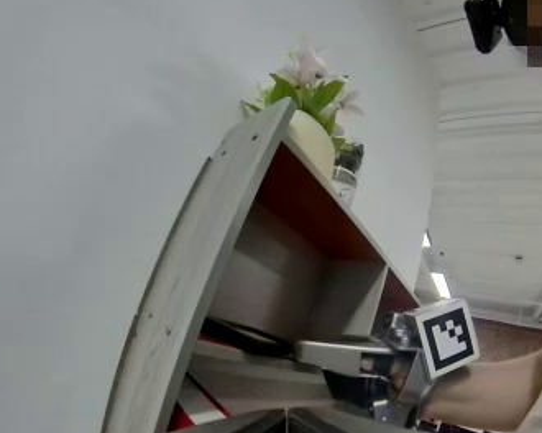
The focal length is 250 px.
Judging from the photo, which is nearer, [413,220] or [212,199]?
[212,199]

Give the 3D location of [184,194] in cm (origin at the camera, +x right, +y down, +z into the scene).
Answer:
(-11.6, -3.3, 33.6)

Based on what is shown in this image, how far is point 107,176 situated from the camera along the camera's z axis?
10.91 inches

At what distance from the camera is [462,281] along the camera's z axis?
3698 mm

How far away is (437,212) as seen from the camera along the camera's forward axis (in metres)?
2.743

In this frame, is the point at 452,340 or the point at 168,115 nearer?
the point at 452,340

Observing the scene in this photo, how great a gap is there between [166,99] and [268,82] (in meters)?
0.199

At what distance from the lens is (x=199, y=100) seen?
1.213 ft

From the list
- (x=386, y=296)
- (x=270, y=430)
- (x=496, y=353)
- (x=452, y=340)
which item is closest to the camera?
(x=270, y=430)

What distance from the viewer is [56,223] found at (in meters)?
0.233

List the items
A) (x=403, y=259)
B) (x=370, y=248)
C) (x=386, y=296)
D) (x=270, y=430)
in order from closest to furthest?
(x=270, y=430) < (x=370, y=248) < (x=386, y=296) < (x=403, y=259)

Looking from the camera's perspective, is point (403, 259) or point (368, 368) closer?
point (368, 368)

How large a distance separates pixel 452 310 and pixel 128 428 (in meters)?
0.348

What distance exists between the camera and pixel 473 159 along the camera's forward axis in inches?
76.54

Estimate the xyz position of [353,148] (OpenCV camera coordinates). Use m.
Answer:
(0.148, -0.128, 0.453)

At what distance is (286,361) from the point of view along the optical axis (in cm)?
23.2

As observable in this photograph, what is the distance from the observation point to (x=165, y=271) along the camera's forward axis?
0.275m

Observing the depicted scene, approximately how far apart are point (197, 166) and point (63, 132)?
6.91 inches

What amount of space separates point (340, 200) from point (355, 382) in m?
0.229

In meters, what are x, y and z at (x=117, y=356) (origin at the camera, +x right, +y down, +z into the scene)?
(-0.195, 0.163, 0.243)

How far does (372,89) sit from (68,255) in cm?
85.6

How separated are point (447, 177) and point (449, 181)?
5.2 cm

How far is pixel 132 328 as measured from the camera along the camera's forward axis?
0.860ft
